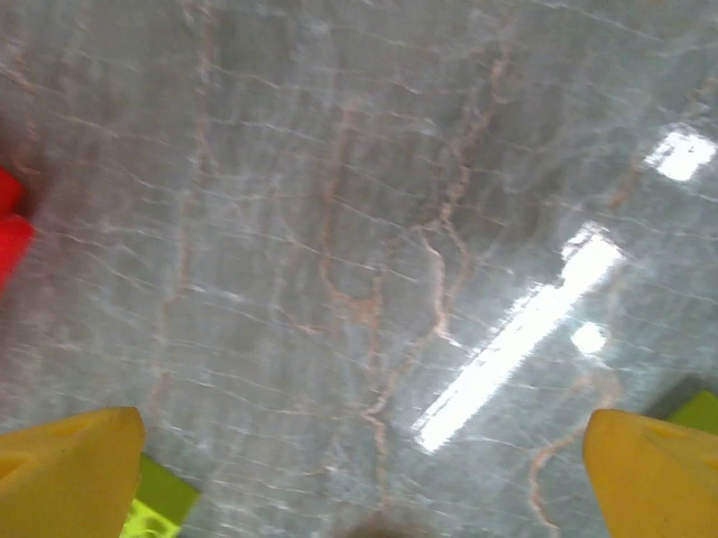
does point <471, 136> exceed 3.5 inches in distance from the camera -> Yes.
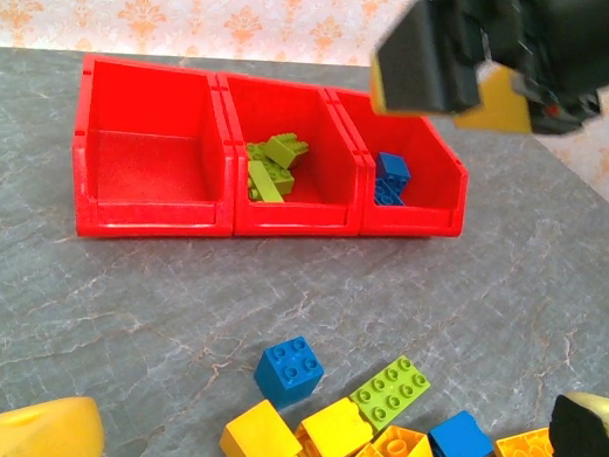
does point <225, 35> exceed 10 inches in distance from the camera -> Yes.
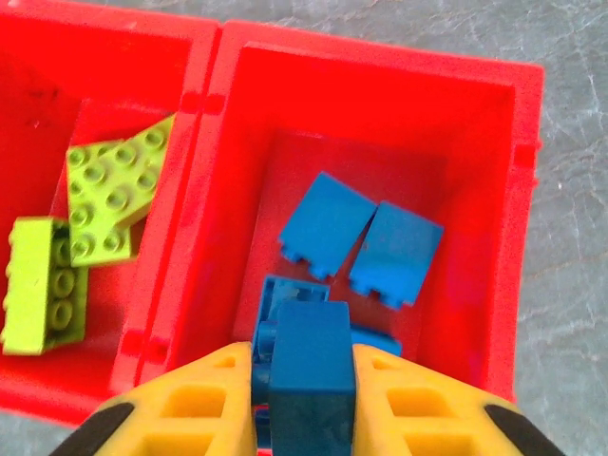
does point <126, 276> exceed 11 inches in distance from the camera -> No.
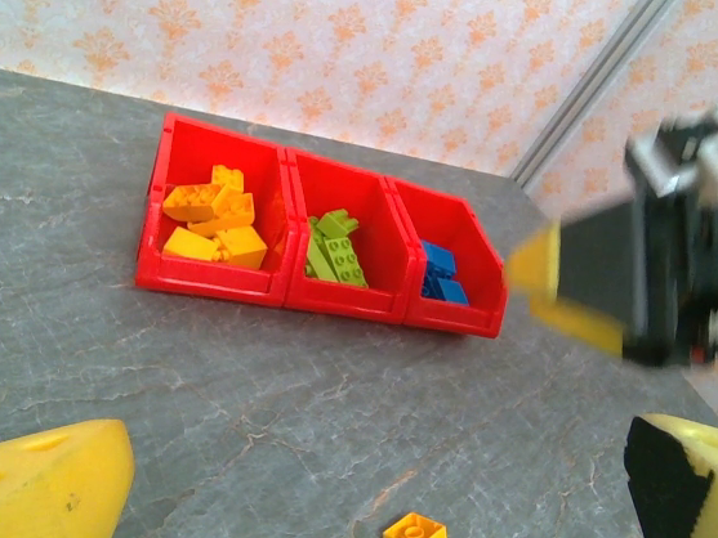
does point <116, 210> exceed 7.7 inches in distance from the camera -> Yes.
